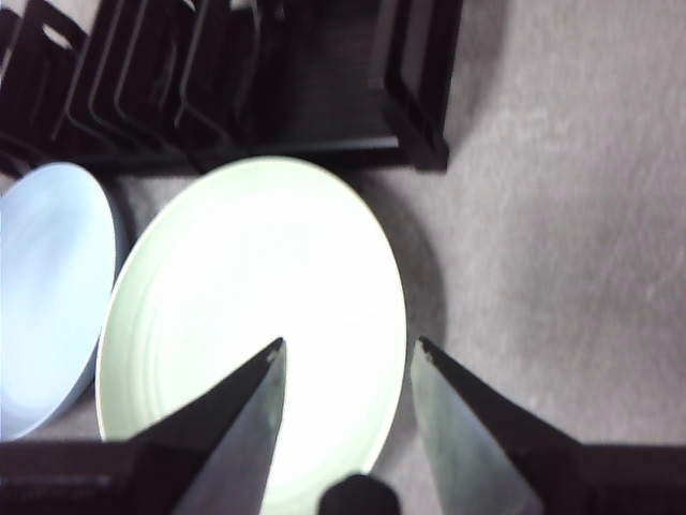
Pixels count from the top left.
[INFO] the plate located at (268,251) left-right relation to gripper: Left.
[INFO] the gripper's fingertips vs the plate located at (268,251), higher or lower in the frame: Lower.
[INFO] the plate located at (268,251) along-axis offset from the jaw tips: 6.5 inches.
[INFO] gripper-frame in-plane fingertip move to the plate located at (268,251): Left by 2.0 inches, down by 1.3 inches.
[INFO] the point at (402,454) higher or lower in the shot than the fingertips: Lower.
